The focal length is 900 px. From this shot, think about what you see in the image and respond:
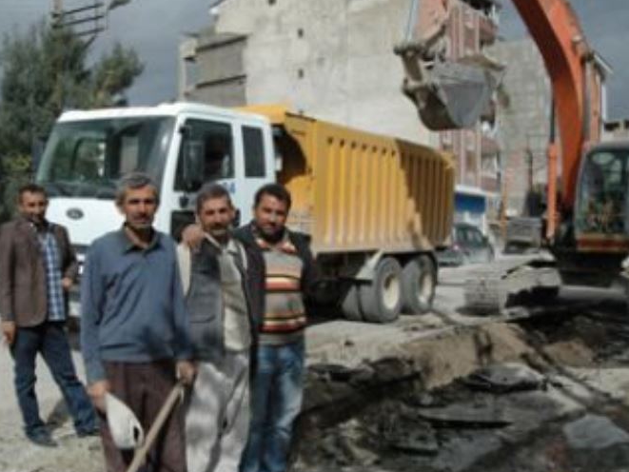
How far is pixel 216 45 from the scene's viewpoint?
1787 inches

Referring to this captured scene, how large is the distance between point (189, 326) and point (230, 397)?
1.68ft

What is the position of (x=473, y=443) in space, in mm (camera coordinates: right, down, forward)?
(1203, 1575, 6824)

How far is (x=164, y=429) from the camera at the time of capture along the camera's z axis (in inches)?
170

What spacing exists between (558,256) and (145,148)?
6798 millimetres

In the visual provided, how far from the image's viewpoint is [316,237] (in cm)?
1131

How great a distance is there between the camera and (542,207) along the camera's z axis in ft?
46.6

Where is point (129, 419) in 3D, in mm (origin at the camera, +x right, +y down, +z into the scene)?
(-829, 822, 4050)

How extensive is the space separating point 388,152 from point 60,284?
24.8ft

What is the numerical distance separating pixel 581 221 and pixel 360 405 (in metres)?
6.34

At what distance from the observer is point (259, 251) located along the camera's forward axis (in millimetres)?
4875

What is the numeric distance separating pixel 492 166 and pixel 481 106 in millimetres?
38207

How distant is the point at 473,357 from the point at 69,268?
5.67 metres

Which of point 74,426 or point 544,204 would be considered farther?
point 544,204

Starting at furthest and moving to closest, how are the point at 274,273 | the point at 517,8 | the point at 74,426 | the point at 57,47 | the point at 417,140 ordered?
the point at 417,140
the point at 57,47
the point at 517,8
the point at 74,426
the point at 274,273

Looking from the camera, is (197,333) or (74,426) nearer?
(197,333)

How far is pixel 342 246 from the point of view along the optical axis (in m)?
11.8

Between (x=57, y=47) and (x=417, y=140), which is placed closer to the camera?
(x=57, y=47)

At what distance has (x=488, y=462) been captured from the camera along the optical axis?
249 inches

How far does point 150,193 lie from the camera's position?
4.26 meters

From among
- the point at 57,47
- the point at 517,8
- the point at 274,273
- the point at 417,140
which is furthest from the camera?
the point at 417,140

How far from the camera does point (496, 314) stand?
13.6 metres

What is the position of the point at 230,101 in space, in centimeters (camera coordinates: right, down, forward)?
(-416, -668, 4498)
